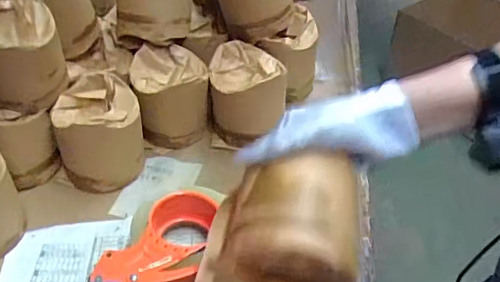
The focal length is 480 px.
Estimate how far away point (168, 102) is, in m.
0.622
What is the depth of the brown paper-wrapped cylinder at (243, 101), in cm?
67.3
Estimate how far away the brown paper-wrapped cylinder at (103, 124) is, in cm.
61.3
